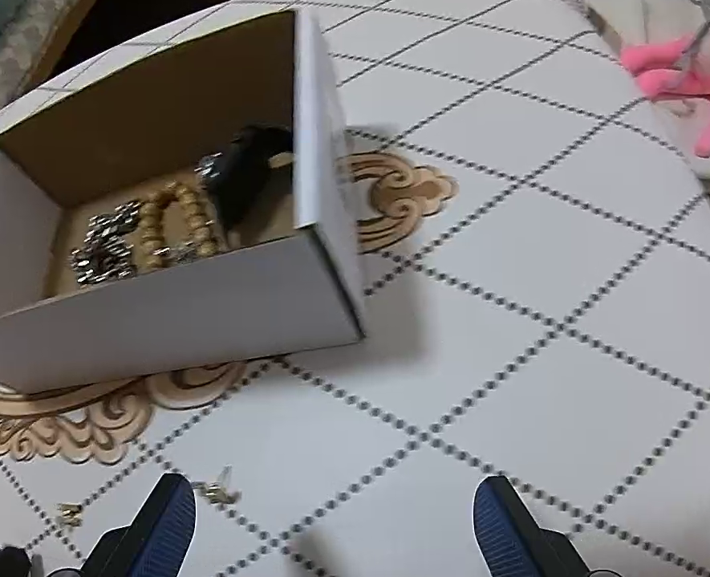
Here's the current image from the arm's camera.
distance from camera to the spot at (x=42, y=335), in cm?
14.9
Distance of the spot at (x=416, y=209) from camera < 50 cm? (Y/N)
Y
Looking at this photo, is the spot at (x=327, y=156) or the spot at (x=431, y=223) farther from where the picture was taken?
spot at (x=431, y=223)
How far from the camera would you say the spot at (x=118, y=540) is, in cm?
7.9
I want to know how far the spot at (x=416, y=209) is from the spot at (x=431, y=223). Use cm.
1.0
